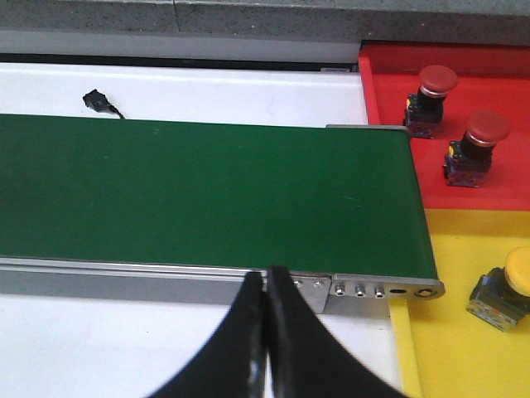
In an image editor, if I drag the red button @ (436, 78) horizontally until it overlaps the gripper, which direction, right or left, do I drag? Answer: left
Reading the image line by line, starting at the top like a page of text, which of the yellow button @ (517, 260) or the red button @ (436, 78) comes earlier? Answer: the red button
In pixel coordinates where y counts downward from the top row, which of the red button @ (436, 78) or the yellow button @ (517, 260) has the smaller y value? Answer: the red button
